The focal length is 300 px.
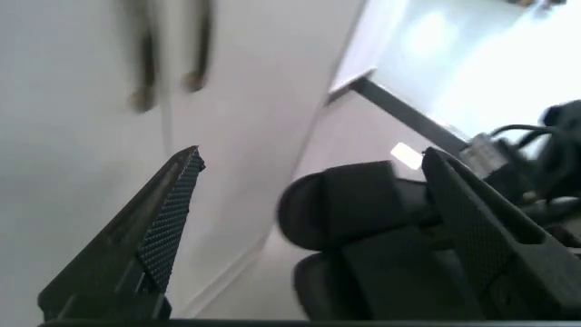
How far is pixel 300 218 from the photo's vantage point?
1.039ft

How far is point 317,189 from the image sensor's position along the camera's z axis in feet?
1.069
